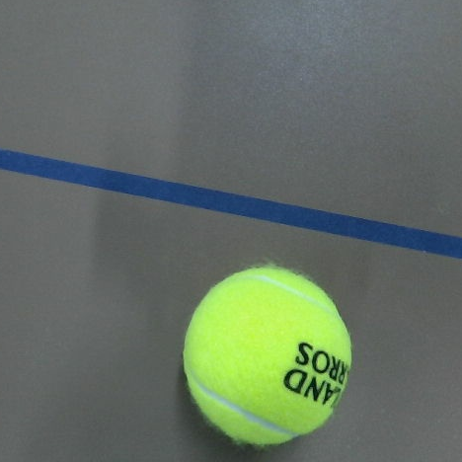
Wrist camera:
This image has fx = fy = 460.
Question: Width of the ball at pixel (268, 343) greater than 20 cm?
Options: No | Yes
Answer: No

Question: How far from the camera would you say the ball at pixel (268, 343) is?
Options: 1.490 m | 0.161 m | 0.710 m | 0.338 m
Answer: 0.161 m

